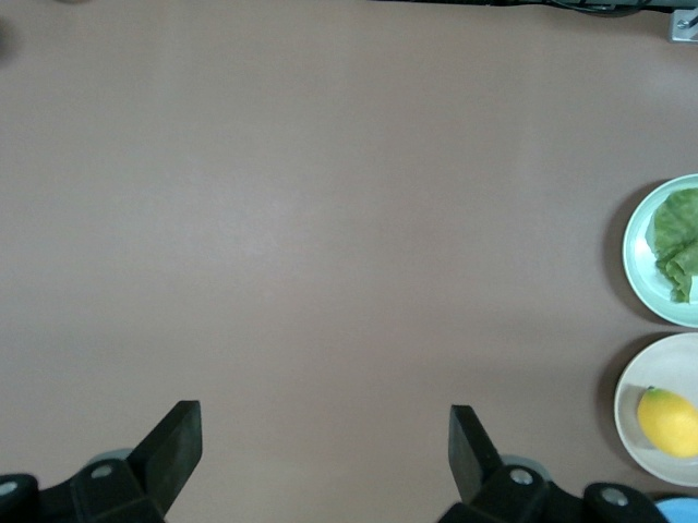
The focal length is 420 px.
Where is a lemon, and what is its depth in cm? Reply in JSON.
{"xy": [668, 421], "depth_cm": 51.3}
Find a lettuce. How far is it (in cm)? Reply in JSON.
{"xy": [678, 233], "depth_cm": 54.3}
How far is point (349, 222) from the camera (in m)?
0.583
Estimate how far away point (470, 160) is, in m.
0.576
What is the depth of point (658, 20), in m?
0.565
